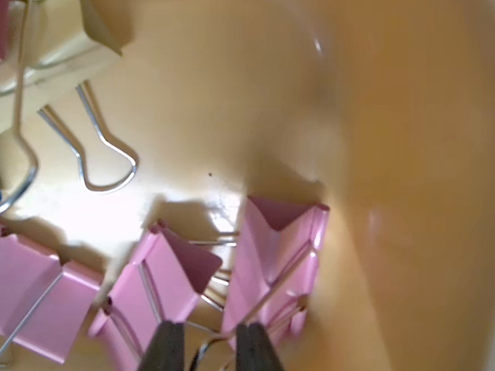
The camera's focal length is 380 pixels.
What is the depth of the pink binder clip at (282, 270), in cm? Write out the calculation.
True size ≈ 2.7 cm
Opposite edges: (234, 261), (316, 277)
Apparent size = √((316 - 234)² + (277 - 261)²) = 84 px
Depth = focal length × true size / apparent size = 380 × 2.7 / 84 = 12.2 cm
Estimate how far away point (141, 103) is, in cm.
12.4
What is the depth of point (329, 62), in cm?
11.8
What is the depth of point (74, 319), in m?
0.137
